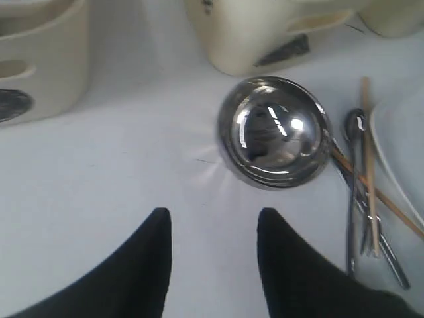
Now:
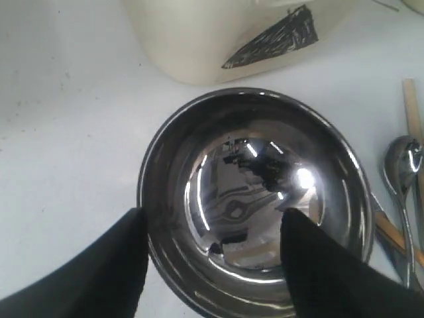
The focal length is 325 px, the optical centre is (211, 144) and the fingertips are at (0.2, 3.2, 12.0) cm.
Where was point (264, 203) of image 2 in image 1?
[276, 137]
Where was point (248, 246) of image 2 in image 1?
[267, 157]
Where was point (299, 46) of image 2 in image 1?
[299, 54]
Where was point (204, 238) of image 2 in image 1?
[245, 152]
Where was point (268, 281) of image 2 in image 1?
[278, 172]
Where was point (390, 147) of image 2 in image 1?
[349, 115]
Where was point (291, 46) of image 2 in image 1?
[293, 54]
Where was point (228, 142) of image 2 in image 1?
[259, 105]
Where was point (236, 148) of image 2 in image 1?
[262, 109]
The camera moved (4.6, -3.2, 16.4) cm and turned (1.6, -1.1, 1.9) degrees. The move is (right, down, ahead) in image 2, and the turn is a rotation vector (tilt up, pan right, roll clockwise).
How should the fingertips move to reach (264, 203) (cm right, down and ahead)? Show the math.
Match in image 1: (276, 137)
Lens distortion: small
With the camera's turn undone = (276, 137) rotated by (-1.6, 1.1, -1.9) degrees = (282, 144)
Parallax in y = 144 - 203 = -59 px
Pixels from centre = 144 - 144 = 0 px
Depth = (focal length × move down - pixels from centre × move ahead) / parallax = (325 × (-3.2) - 0 × 16.4) / (-59) = (-1040 - 0) / (-59) = -1040 / (-59) = 17.6 cm
Right of the camera = (x - centre x) × depth / focal length = (264 - 211) × 17.6 / 325 = 2.9 cm
Down from the camera = (y - centre y) × depth / focal length = (203 - 144) × 17.6 / 325 = 3.2 cm
From the fingertips = (right, down, depth) - fingertips = (2.9, 3.2, 17.6) - (0.2, 3.2, 12.0) = (2.7, 0.0, 5.6) cm
If I closed now, would that point be between the fingertips? no
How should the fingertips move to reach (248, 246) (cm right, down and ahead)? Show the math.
Match in image 1: (267, 157)
Lens distortion: small
With the camera's turn undone = (267, 157) rotated by (-1.6, 1.1, -1.9) degrees = (274, 164)
Parallax in y = 164 - 246 = -82 px
Pixels from centre = 164 - 144 = 20 px
Depth = (focal length × move down - pixels from centre × move ahead) / parallax = (325 × (-3.2) - 20 × 16.4) / (-82) = (-1040 - 328) / (-82) = -1368 / (-82) = 16.7 cm
Right of the camera = (x - centre x) × depth / focal length = (248 - 211) × 16.7 / 325 = 1.9 cm
Down from the camera = (y - centre y) × depth / focal length = (246 - 144) × 16.7 / 325 = 5.2 cm
From the fingertips = (right, down, depth) - fingertips = (1.9, 5.2, 16.7) - (0.2, 3.2, 12.0) = (1.7, 2.0, 4.7) cm
If I closed now, would that point be between the fingertips? no
